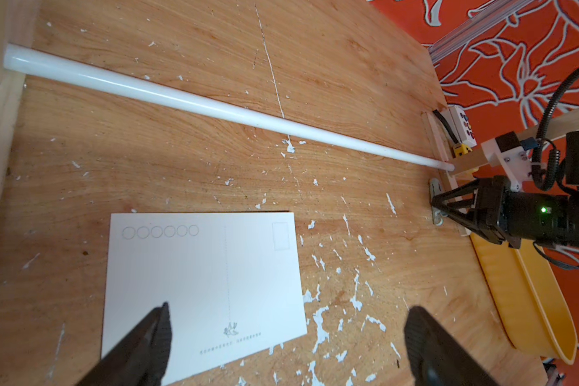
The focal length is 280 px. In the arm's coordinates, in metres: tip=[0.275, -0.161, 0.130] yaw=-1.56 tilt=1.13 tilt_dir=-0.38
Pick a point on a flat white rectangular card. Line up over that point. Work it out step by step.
Flat white rectangular card: at (203, 291)
Spot straight below the gripper: (172, 326)
Gap right in the image ≈ 0.016 m
Gap up in the image ≈ 0.020 m
Image right, in the arm's axes = (cos(yaw), sin(yaw)) = (cos(-1.56), sin(-1.56)) = (0.011, -1.000)
Image up, in the arm's axes = (-sin(yaw), cos(yaw)) = (1.000, 0.011)
Move = gap right × image right + gap up × image up = 0.016 × (0.011, -1.000) + 0.020 × (1.000, 0.011) = (0.020, -0.016) m
Target = tip + move = (0.275, -0.161) + (0.020, -0.016) = (0.295, -0.177) m
Length of the move = √(0.020² + (-0.016)²) = 0.026 m
Lined up to begin with (within 0.02 m)? 0.026 ≥ 0.02, so no
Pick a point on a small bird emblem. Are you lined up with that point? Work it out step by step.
Small bird emblem: at (230, 328)
Spot straight below the gripper: (172, 326)
Gap right in the image ≈ 0.040 m
Gap up in the image ≈ 0.000 m
Image right, in the arm's axes = (cos(yaw), sin(yaw)) = (cos(-1.56), sin(-1.56)) = (0.011, -1.000)
Image up, in the arm's axes = (-sin(yaw), cos(yaw)) = (1.000, 0.011)
Move = gap right × image right + gap up × image up = 0.040 × (0.011, -1.000) + 0.000 × (1.000, 0.011) = (0.000, -0.040) m
Target = tip + move = (0.275, -0.161) + (0.000, -0.040) = (0.275, -0.201) m
Length of the move = √(0.000² + (-0.040)²) = 0.040 m
Lined up (within 0.02 m)? 0.040 ≥ 0.02, so no
